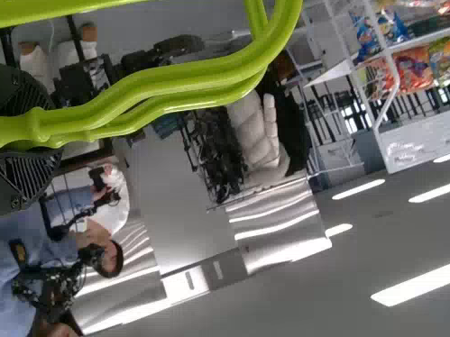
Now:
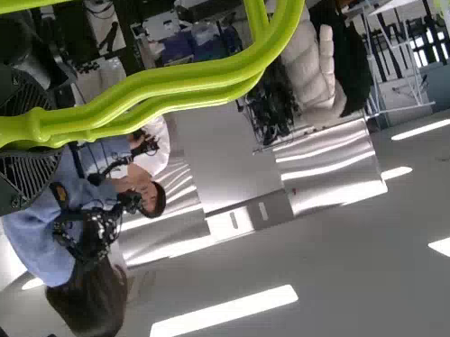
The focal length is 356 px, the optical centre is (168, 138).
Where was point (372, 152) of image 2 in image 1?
[317, 211]
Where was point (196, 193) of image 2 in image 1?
[152, 254]
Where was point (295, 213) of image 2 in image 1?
[249, 271]
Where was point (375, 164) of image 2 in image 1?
[319, 222]
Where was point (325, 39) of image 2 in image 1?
[268, 106]
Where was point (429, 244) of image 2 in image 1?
[371, 296]
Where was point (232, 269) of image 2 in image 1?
[189, 333]
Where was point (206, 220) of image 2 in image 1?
[163, 281]
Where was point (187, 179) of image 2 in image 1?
[143, 241]
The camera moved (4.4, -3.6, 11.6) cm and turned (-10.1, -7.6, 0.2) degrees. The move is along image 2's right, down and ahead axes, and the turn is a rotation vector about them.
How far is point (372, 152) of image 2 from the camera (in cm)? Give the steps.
Match in image 1: (317, 211)
Lens distortion: small
Without the rotation = (317, 211) rotated by (10.1, 7.6, -0.2) degrees = (372, 149)
Disparity in y = 149 − 152 = -3 px, too small to triangulate
Estimated depth ≈ 363.9 cm
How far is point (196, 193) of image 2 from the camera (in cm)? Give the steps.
Match in image 1: (152, 254)
Lens distortion: small
Without the rotation = (152, 254) rotated by (10.1, 7.6, -0.2) degrees = (199, 188)
Disparity in y = 188 − 193 = -5 px, too small to triangulate
Estimated depth ≈ 391.3 cm
